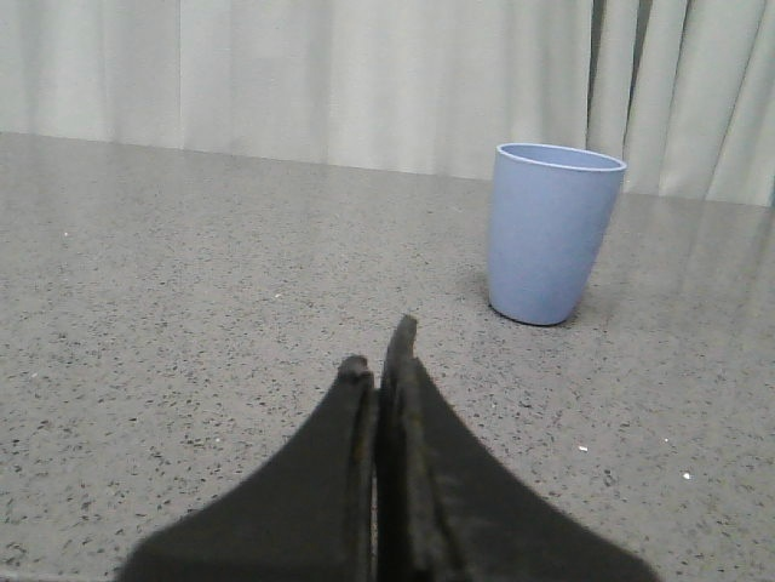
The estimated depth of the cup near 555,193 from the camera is 341 mm.
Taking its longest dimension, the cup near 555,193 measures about 122 mm.
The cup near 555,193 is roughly 68 mm across.
